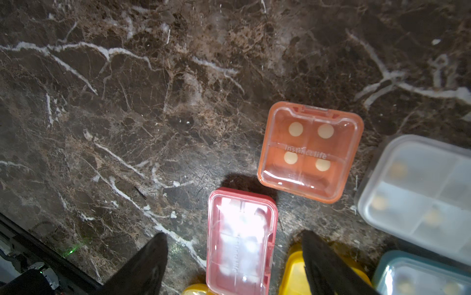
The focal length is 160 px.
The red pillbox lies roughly 8 centimeters from the fingertips.
